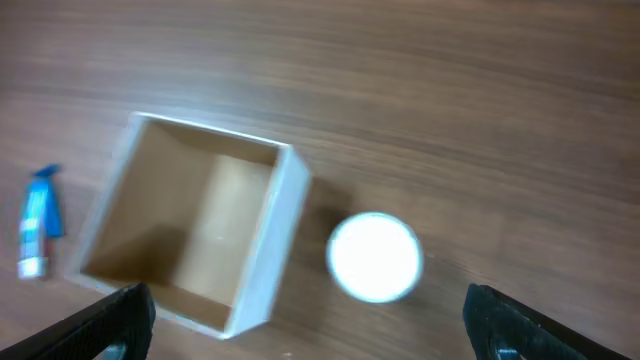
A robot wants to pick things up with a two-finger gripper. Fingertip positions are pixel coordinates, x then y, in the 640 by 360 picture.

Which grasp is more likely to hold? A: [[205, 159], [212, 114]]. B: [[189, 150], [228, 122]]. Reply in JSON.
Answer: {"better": "A", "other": "off_balance"}

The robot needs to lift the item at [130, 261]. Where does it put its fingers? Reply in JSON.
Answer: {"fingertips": [[216, 159], [228, 118]]}

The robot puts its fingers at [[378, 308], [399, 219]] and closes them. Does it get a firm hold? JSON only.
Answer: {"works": true}

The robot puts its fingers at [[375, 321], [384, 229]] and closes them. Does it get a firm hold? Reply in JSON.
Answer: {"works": false, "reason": "finger_hits_object"}

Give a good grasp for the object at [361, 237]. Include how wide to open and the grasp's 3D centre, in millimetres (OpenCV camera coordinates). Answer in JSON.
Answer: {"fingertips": [[332, 274], [417, 242]], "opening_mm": 90, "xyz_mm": [57, 79, 323]}

